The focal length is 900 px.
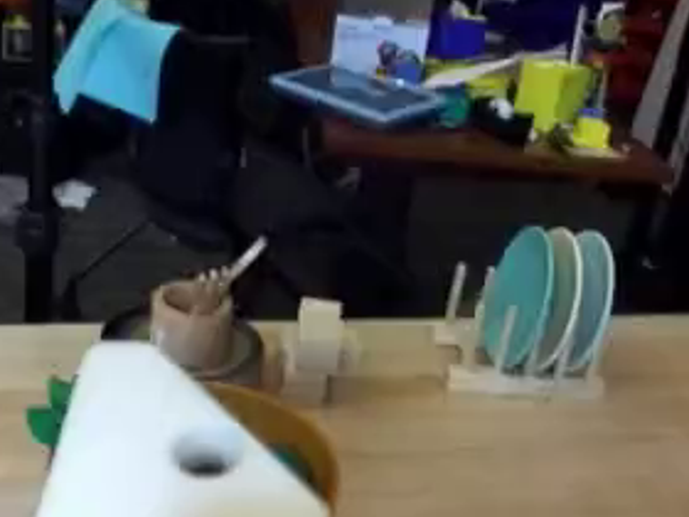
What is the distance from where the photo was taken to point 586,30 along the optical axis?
1.920m

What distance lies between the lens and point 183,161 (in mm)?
2003

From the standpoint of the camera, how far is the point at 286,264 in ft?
7.192

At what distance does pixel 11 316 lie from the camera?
2.526 metres

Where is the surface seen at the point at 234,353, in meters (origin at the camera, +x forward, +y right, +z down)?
(0.677, -0.083, 0.071)

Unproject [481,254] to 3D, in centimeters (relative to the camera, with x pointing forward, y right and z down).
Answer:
(321.7, 48.9, -1.5)

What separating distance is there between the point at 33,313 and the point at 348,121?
0.968m

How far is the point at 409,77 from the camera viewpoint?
194.6 centimetres

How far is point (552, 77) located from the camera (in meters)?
1.747

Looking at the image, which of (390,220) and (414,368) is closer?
(414,368)

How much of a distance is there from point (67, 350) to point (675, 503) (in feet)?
1.494

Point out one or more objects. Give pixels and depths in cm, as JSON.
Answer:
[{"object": "bare white holder", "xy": [525, 382], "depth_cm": 71.7}]

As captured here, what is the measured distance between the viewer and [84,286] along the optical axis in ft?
8.836

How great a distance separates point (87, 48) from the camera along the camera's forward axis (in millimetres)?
1910

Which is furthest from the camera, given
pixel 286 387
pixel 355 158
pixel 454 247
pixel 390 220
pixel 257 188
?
pixel 454 247

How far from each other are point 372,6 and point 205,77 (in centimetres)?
45.6

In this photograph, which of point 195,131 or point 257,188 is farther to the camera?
point 257,188

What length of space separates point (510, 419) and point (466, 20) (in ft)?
5.189
